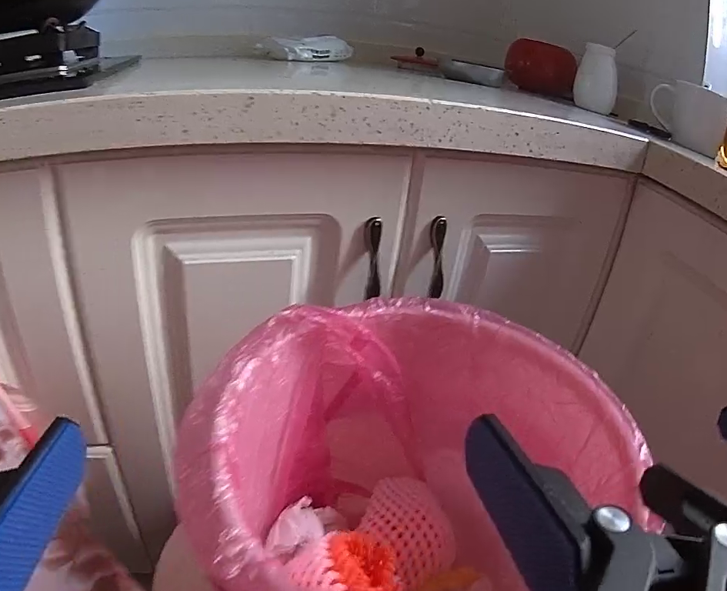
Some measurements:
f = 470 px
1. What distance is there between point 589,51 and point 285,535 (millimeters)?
746
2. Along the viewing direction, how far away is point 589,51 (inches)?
23.8
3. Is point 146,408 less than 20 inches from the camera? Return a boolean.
true
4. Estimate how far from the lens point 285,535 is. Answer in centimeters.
31.9
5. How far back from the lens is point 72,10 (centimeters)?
40.8
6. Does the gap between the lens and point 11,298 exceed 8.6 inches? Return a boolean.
true
